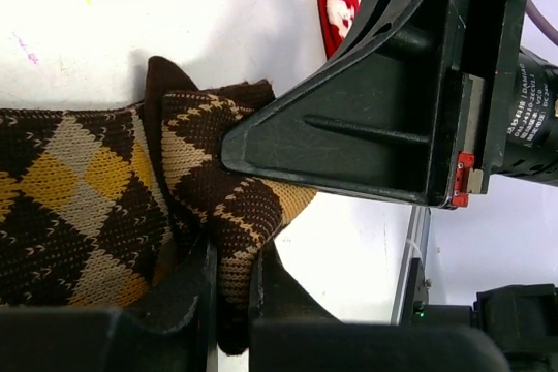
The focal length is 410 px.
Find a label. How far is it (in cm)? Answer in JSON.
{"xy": [533, 100], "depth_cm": 16.4}
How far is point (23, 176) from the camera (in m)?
0.102
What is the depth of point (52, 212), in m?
0.108
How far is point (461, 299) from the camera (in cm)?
76.9
